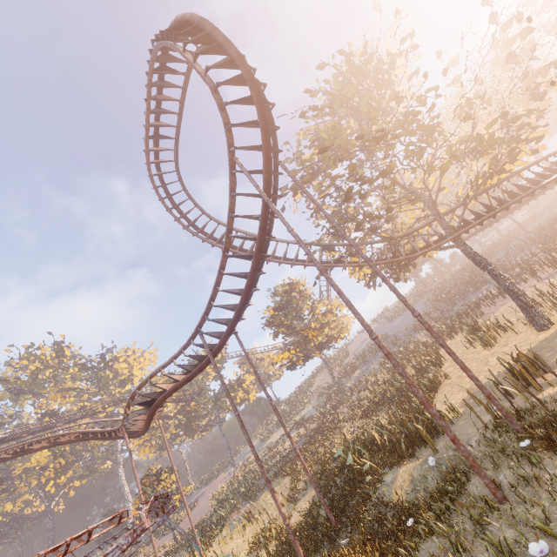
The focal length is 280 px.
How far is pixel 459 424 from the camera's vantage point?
36.0 feet

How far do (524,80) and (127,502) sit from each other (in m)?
69.1

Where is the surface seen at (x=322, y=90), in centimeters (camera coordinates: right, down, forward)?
(301, -1283, 1905)

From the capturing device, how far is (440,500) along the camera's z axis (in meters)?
7.49

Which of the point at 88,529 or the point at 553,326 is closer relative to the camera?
the point at 88,529

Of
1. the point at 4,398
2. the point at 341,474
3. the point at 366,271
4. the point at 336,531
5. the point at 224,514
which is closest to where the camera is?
the point at 336,531

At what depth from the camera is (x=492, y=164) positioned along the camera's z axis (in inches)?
608

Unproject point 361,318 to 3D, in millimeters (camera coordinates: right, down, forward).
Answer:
(2139, 1019, 7168)

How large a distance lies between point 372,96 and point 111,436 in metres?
28.1

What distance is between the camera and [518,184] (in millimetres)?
18266

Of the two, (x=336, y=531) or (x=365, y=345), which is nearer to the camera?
(x=336, y=531)

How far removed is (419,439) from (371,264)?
807cm

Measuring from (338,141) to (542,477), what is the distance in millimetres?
17082

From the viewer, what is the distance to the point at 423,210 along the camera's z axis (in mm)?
20219

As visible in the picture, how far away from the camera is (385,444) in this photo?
1234 cm

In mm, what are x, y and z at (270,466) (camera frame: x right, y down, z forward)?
(-913, 20708, 30750)

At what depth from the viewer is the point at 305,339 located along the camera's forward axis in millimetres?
31922

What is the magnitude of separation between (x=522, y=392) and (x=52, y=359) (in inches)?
2866

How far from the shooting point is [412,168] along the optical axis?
14625mm

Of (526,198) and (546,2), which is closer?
(526,198)

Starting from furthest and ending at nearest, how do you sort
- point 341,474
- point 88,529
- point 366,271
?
point 366,271, point 341,474, point 88,529

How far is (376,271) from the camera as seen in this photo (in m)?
8.94

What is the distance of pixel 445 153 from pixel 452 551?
18274 mm
